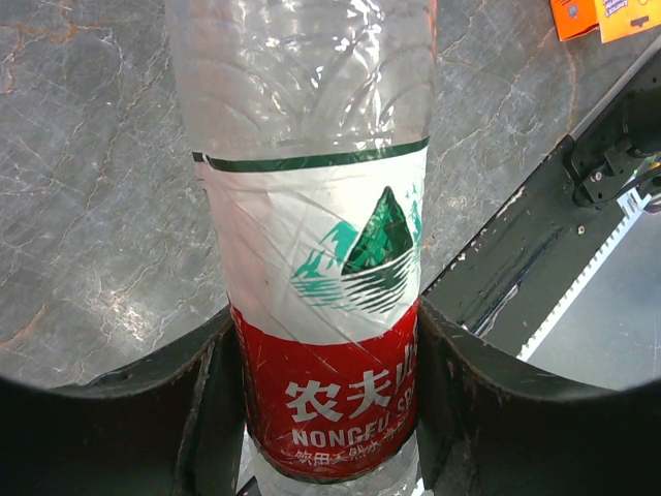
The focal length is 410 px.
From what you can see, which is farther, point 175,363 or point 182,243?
point 182,243

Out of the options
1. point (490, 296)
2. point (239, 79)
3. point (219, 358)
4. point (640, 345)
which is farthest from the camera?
point (640, 345)

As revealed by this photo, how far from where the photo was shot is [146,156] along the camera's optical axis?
0.260m

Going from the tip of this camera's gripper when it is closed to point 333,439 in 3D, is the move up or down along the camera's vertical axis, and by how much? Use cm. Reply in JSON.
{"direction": "down", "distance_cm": 2.9}

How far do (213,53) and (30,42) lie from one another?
240mm

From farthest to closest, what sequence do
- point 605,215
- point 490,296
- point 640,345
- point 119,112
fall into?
point 640,345, point 605,215, point 490,296, point 119,112

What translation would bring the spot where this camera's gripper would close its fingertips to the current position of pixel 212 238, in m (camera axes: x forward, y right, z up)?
(0.128, -0.083, 0.027)

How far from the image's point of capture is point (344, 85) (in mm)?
76

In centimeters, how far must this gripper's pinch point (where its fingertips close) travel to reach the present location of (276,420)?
5.2

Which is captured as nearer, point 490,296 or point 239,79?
point 239,79

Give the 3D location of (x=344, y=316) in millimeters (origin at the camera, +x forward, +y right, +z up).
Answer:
(92, 2, -15)

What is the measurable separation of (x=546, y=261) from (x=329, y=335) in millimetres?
357

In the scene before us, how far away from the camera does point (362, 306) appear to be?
0.303ft

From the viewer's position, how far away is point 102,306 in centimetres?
25.4

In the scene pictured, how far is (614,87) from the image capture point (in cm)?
41.2

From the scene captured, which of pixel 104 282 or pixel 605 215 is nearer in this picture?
pixel 104 282

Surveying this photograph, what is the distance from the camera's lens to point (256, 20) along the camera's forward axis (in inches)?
2.85

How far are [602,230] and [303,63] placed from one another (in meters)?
0.440

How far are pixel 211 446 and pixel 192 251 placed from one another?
20.0cm

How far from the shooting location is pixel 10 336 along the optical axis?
0.779 feet

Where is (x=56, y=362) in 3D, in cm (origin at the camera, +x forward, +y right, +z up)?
(24.6, -17.2, -6.9)

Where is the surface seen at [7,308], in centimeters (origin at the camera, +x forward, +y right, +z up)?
(23.7, -19.4, -3.5)

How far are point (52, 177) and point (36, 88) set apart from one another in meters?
0.053

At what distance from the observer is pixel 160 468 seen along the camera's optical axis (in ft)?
0.210

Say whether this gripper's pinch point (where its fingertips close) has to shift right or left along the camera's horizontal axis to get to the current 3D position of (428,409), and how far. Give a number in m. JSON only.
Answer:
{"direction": "right", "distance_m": 0.028}

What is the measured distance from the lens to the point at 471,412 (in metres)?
0.080
